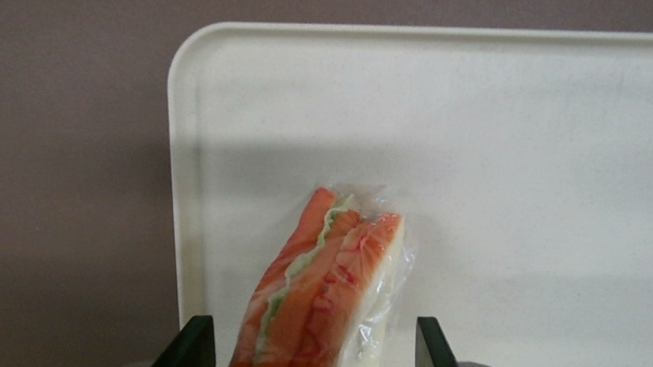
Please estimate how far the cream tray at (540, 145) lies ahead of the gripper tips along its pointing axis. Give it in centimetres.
6.7
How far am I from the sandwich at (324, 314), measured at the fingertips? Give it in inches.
0.4
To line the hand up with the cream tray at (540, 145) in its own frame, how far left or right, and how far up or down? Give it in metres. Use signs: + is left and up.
[-0.113, 0.068]
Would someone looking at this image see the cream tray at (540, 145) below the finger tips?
no
